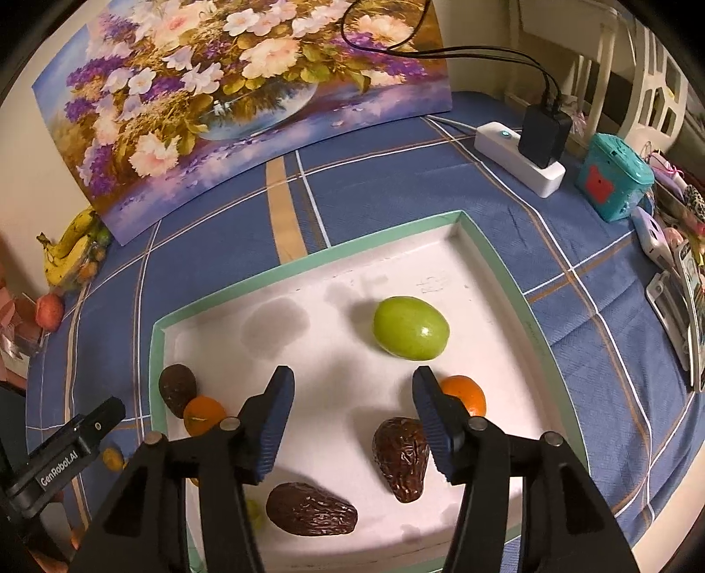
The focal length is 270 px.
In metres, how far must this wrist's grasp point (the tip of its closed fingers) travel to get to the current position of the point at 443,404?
0.057

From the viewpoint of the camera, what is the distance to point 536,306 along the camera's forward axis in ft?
0.587

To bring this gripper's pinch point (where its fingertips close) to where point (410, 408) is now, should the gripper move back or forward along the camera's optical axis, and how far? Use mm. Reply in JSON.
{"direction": "forward", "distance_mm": 36}

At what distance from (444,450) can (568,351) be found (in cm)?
16.9

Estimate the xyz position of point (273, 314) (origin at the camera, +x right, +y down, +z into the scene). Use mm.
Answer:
(-63, 9, 215)

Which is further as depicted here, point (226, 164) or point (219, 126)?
point (226, 164)

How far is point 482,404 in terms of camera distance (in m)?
0.131

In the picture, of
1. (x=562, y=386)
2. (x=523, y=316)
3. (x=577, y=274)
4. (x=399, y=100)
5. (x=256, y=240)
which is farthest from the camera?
(x=399, y=100)

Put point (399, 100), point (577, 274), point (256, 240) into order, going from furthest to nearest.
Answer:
point (399, 100) > point (256, 240) > point (577, 274)

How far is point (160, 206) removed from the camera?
31.5cm

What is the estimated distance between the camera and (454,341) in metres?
0.180

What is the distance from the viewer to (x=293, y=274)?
20.9cm

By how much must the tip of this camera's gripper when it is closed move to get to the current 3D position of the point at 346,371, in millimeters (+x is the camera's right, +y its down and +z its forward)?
(-4, 11, 55)

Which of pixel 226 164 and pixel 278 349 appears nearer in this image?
pixel 278 349

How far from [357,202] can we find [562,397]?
0.785 ft

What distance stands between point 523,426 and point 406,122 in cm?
38.8

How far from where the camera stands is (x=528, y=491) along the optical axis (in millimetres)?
47

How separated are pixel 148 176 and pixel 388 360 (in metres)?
0.399

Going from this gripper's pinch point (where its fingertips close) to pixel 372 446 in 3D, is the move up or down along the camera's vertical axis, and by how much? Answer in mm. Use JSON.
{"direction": "down", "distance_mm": 49}

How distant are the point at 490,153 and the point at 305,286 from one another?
266 millimetres

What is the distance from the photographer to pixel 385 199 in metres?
0.248

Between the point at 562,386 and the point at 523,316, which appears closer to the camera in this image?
the point at 562,386

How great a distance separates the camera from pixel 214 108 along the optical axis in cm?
24.7

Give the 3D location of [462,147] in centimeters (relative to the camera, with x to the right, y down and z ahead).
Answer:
(13.9, -19.4, 27.7)

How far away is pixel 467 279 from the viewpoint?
0.652 feet

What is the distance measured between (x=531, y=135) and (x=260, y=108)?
0.320 m

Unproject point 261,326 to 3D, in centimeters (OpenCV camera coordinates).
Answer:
(-7.3, 1.9, 21.2)
